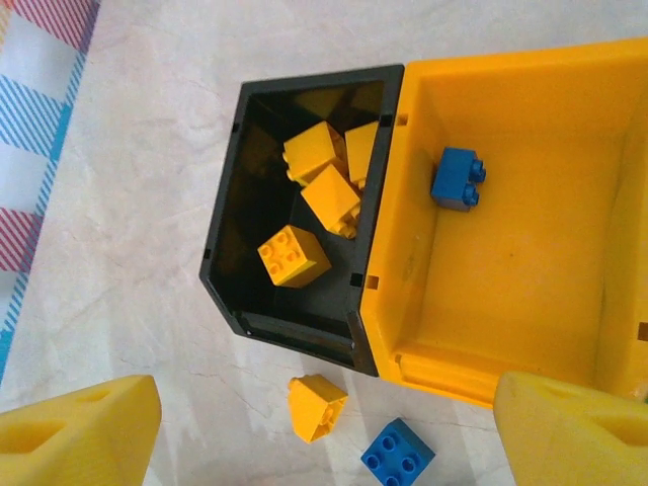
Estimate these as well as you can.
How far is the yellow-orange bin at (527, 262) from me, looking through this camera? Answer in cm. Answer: 24.0
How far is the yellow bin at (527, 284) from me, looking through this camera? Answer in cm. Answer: 23.8
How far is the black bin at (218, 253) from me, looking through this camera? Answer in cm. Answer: 26.9
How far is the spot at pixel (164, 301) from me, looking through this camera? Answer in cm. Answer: 39.5
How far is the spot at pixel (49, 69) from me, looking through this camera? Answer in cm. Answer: 58.1
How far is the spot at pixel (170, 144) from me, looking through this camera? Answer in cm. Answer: 43.4
